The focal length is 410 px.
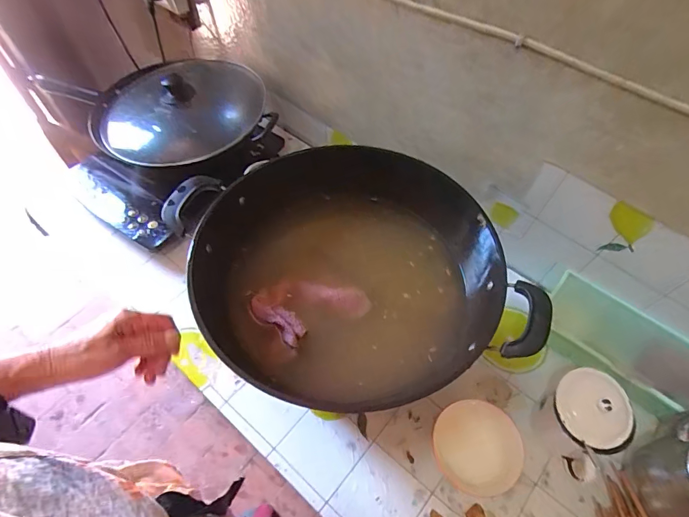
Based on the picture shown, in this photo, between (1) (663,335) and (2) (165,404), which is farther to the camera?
(2) (165,404)

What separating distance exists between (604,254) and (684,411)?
0.737 feet

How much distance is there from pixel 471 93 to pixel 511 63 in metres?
0.078

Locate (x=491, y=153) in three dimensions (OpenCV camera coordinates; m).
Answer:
(0.219, -0.155, 0.609)

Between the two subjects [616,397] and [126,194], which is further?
[126,194]

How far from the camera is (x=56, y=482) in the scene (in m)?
0.238

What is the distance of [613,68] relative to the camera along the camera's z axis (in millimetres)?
436

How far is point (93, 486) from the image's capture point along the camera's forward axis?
25.2 cm

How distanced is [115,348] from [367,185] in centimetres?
38.9

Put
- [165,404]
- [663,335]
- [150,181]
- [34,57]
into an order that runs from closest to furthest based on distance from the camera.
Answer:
[663,335]
[150,181]
[165,404]
[34,57]

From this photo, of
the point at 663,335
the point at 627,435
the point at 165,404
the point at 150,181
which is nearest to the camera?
the point at 627,435

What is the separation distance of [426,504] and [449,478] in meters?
0.047

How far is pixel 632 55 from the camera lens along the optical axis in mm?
420

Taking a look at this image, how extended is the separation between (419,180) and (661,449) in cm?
47.0

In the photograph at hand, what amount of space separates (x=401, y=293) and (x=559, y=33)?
0.346m

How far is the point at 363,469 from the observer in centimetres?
54.7

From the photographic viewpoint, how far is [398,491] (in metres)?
0.533

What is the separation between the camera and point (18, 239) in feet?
5.330

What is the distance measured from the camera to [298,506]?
1100mm

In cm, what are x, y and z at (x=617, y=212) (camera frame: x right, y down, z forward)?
(36.0, -6.0, 53.7)

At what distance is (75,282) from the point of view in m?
1.652

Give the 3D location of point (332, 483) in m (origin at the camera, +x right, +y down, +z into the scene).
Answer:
(-0.017, 0.304, 0.537)

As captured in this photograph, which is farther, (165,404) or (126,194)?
(165,404)
